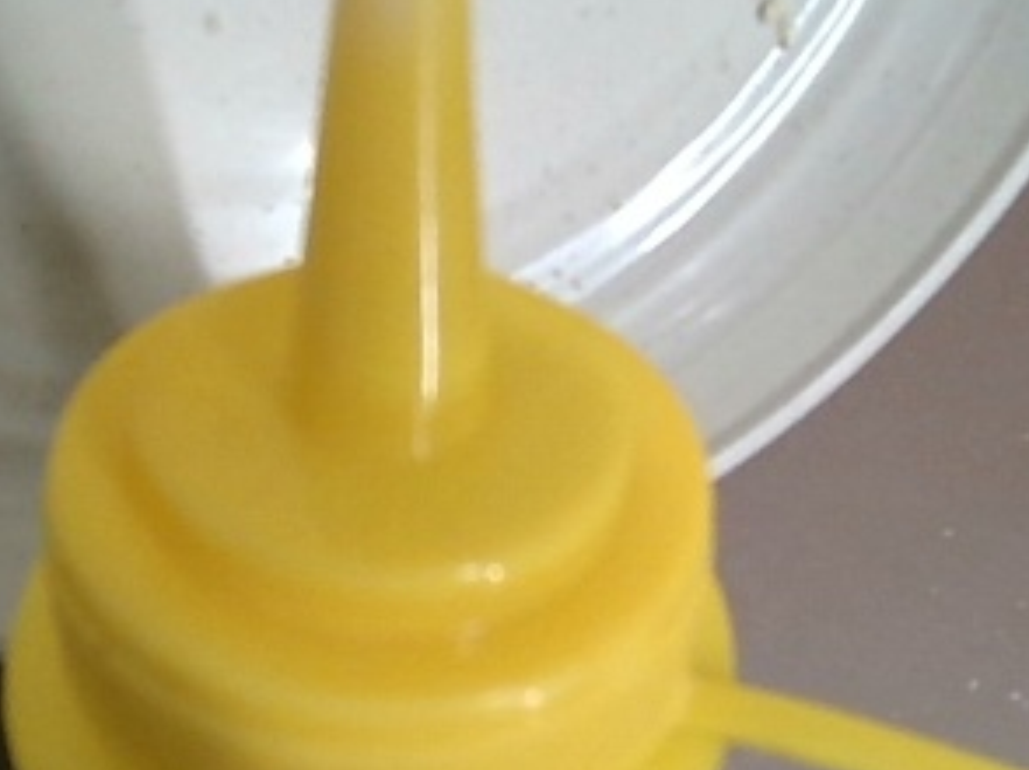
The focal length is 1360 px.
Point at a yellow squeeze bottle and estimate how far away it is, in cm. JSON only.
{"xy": [372, 621], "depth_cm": 8.9}
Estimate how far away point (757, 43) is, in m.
0.154
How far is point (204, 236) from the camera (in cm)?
13.3
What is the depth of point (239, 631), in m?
0.088
